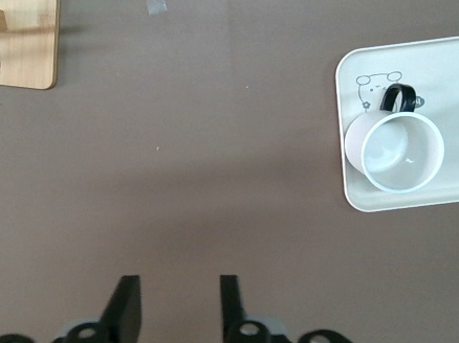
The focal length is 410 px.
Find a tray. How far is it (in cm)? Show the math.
Pixel: (457, 73)
Opposite edges: (432, 40), (451, 201)
Span in pixels = √((451 − 432)² + (201 − 40)²) = 162 px
Physical span ≈ 21.9 cm
Distance from the camera = focal length × physical span ÷ span in pixels = 410 × 21.9 ÷ 162 = 55.4 cm
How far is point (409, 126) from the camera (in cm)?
51.7
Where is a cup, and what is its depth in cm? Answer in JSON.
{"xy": [394, 146], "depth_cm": 54.3}
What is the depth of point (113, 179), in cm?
55.2
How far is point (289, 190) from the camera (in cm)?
55.2
